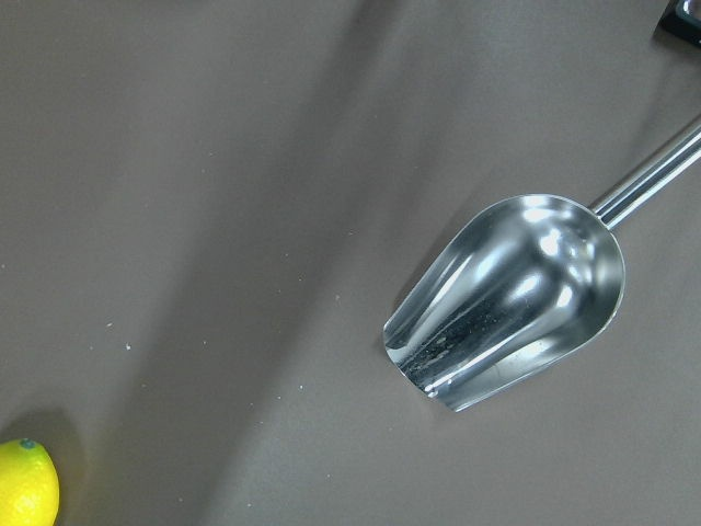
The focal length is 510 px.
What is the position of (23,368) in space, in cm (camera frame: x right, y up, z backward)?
(-21.9, -7.2, -33.7)

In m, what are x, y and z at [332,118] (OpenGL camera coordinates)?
(-0.013, 0.092, -0.327)

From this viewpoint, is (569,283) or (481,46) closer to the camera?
(569,283)

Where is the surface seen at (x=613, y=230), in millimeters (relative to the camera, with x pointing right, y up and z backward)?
(167, 20, -323)

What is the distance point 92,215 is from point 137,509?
0.20m

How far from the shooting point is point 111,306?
1.097ft

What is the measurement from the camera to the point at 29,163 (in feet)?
1.10

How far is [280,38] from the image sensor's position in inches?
12.88

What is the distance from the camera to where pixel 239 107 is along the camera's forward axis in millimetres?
329

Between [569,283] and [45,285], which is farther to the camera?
[45,285]

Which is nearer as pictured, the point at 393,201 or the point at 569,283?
the point at 569,283

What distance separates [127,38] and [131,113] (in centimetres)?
4.9

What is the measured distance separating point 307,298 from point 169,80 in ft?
0.55

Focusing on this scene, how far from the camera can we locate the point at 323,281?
329 millimetres

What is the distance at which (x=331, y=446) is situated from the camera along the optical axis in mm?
332

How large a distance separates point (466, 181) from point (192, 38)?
0.20 meters

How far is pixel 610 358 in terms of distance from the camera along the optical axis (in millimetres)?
324

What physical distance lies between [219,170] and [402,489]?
24.0 centimetres

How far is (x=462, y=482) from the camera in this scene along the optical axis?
32.9 centimetres

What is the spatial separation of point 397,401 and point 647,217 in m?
0.20

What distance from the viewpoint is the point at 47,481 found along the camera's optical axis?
1.009 ft
